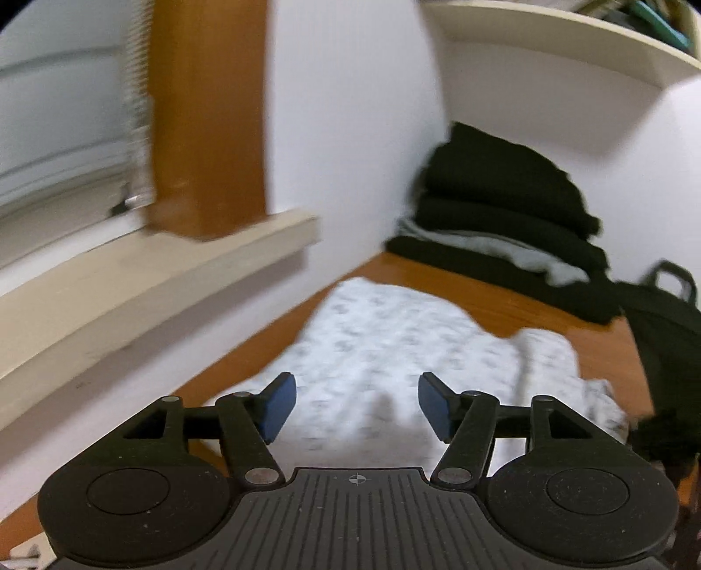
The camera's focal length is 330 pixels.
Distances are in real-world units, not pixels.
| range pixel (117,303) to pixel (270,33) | 233 mm |
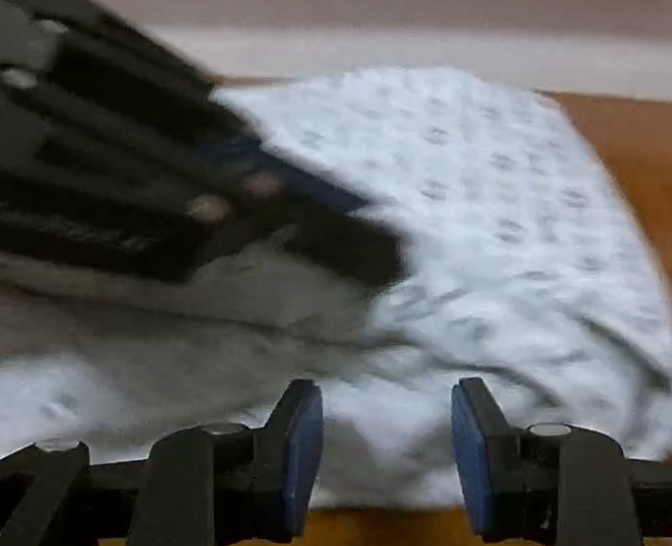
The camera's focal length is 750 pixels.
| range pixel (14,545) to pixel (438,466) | 144 mm |
